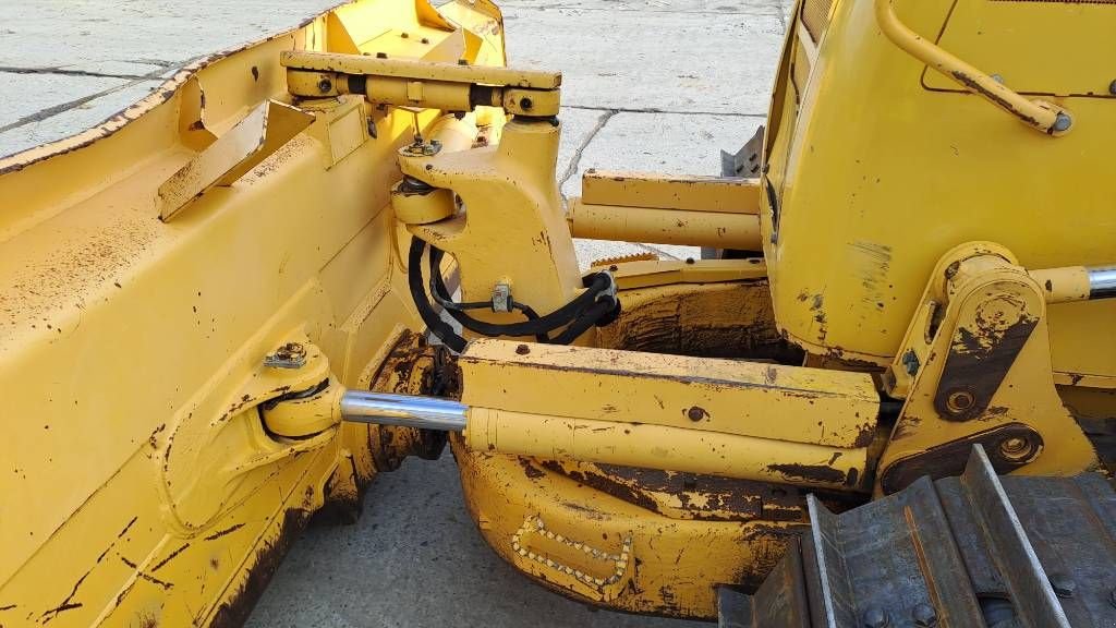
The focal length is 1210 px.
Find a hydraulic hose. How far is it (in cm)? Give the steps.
Position in the image: (535, 323)
Edge pixels: (412, 297), (615, 318)
Apparent size = sqrt((615 - 412)^2 + (318 - 297)^2) = 204 px
Real size: about 39.3 cm
Distance from the camera = focal length * real size / apparent size = 1210 * 39.3 / 204 = 233.1 cm
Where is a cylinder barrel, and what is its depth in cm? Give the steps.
Position in the image: (663, 448)
Edge pixels: (465, 429), (861, 468)
Apparent size = sqrt((861 - 465)^2 + (468 - 429)^2) = 398 px
Real size: about 66.0 cm
Distance from the camera = focal length * real size / apparent size = 1210 * 66.0 / 398 = 200.7 cm
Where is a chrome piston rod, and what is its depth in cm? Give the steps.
Position in the image: (403, 410)
Edge pixels: (340, 403), (464, 417)
Apparent size = sqrt((464 - 340)^2 + (417 - 403)^2) = 125 px
Real size: about 22.0 cm
Distance from the camera = focal length * real size / apparent size = 1210 * 22.0 / 125 = 213.0 cm
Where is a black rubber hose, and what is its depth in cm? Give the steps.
Position in the image: (525, 325)
Edge pixels: (438, 294), (586, 308)
Apparent size = sqrt((586 - 438)^2 + (308 - 294)^2) = 149 px
Real size: about 28.2 cm
Distance from the camera = focal length * real size / apparent size = 1210 * 28.2 / 149 = 229.0 cm
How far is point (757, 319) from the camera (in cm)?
260.1
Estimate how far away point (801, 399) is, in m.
1.942
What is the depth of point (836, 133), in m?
1.832
